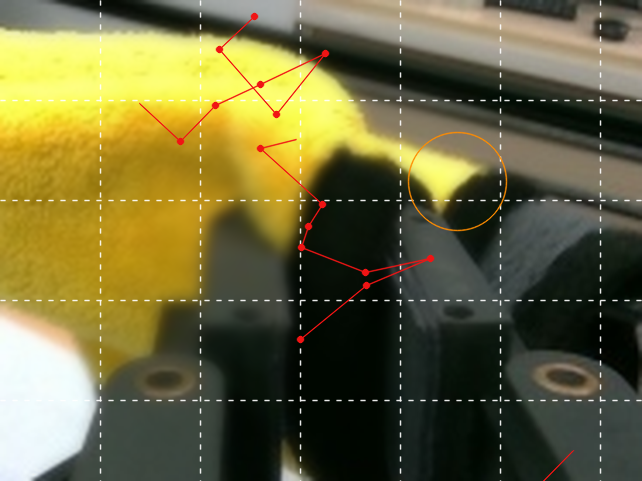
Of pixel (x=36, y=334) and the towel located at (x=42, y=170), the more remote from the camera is pixel (x=36, y=334).
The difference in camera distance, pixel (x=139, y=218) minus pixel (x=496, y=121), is -1274 millimetres.
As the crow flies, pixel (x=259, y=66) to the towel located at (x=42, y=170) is 39 millimetres.
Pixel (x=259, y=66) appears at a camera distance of 118 millimetres.
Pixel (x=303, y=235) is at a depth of 95 millimetres.
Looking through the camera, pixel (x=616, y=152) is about 1310 millimetres away.
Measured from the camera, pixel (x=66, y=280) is 129 millimetres away.
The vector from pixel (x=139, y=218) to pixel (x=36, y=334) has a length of 460 millimetres.
